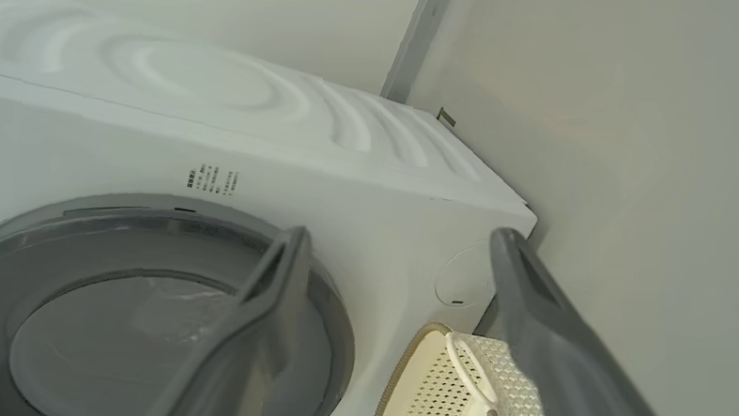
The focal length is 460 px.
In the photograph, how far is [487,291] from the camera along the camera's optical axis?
0.608 metres

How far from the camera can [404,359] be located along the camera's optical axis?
64.0 centimetres

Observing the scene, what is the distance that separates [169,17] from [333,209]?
2.076 feet

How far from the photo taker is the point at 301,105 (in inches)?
26.15

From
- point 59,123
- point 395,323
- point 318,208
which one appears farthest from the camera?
point 395,323

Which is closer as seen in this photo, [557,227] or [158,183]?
[158,183]

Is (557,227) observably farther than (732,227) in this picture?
Yes

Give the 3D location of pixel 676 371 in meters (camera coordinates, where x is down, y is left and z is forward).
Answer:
(0.161, -0.303, 0.439)

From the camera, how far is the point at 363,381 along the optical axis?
649 mm

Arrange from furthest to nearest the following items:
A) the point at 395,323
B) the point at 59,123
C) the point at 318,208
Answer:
the point at 395,323 > the point at 318,208 > the point at 59,123

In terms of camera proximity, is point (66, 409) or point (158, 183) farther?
point (66, 409)

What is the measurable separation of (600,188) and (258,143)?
439 mm

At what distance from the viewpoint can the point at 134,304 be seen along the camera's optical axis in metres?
0.530

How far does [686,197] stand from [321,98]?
51.6cm

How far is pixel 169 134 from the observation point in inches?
17.58

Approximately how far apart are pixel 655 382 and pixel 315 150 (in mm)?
437

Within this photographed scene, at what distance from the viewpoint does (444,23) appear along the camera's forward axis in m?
0.997

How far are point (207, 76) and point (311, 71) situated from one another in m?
0.424

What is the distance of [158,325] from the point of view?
553 millimetres

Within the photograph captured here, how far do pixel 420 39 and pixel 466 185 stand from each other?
51.2 cm

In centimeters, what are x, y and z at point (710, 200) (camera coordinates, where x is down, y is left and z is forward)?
(-0.9, -35.2, 46.7)

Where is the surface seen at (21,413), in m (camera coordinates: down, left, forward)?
(0.249, 0.424, 0.550)

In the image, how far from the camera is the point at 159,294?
0.528 metres
